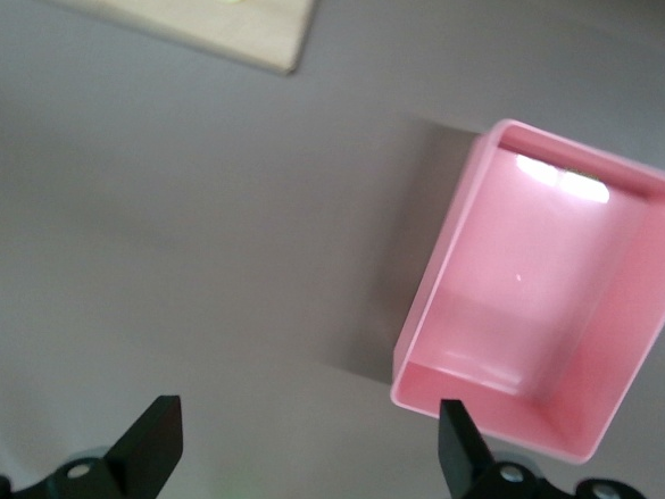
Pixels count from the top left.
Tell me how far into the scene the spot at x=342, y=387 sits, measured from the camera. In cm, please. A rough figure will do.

Approximately 59 cm.

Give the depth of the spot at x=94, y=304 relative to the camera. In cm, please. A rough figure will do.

Approximately 58 cm.

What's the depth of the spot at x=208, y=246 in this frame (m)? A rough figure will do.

Approximately 0.56 m.

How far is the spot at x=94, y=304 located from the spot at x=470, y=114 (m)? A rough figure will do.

Approximately 0.53 m.

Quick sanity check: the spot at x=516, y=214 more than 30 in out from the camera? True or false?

False.

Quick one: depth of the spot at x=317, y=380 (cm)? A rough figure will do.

Approximately 59 cm.

